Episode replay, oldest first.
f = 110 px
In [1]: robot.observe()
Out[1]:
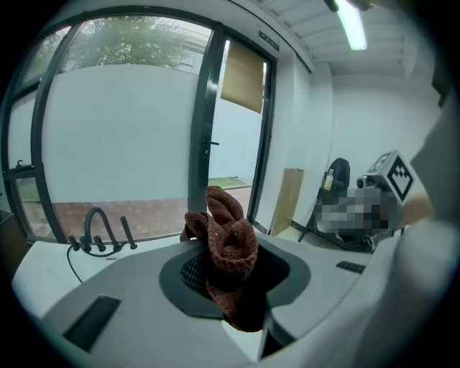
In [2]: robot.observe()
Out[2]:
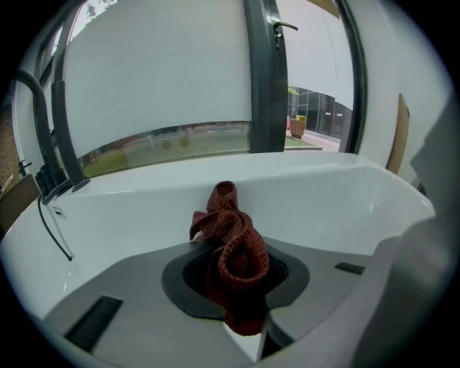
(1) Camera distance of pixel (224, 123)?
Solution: 52.8 cm
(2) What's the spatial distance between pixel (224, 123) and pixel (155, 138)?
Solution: 40.3 cm
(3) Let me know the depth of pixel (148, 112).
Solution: 42.5 cm
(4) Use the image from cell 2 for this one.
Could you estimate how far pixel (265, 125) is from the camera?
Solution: 48.9 cm
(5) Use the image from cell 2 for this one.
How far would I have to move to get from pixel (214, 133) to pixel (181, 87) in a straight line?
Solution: 28.8 cm
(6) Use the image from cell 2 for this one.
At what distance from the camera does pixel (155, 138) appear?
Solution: 52.2 cm
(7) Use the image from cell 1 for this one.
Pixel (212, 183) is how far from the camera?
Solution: 124.8 cm
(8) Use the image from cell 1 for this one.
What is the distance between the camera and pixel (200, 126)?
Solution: 86.9 cm
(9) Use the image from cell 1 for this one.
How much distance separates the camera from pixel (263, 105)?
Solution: 119.6 cm
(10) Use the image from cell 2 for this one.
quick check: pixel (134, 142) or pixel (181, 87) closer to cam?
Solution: pixel (181, 87)
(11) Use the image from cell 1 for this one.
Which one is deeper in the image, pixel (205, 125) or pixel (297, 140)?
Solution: pixel (297, 140)
